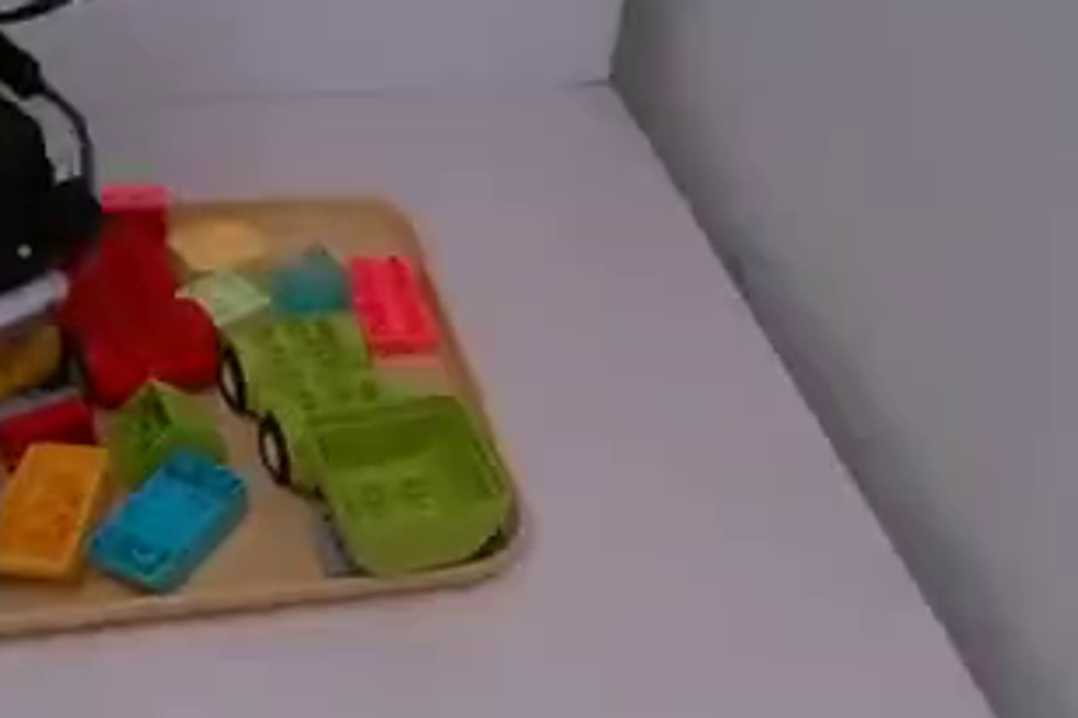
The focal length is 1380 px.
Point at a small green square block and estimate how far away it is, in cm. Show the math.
Position in the image: (162, 425)
Endpoints: (110, 443), (212, 416)
Apparent span = sqrt((212 - 110)^2 + (443 - 416)^2) = 106 px
Physical span: about 4.2 cm
Distance from the camera = focal length * physical span / apparent span = 1380 * 4.2 / 106 = 54.7 cm
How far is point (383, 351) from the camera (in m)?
0.620
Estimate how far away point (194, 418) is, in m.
0.551
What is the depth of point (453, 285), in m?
0.674
